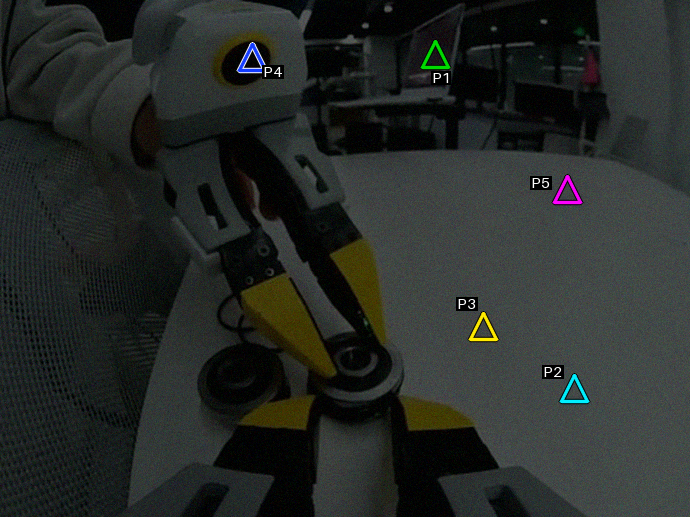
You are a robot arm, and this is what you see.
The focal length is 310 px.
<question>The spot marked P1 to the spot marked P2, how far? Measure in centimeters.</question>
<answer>75.5cm</answer>
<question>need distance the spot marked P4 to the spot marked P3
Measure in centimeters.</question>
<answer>18.7cm</answer>
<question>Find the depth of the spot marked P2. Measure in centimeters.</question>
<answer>11.7cm</answer>
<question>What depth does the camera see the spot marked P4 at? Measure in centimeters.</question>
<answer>10.5cm</answer>
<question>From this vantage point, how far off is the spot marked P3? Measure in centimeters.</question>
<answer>16.9cm</answer>
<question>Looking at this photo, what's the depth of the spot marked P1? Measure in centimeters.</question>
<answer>60.5cm</answer>
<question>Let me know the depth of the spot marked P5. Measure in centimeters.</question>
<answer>39.6cm</answer>
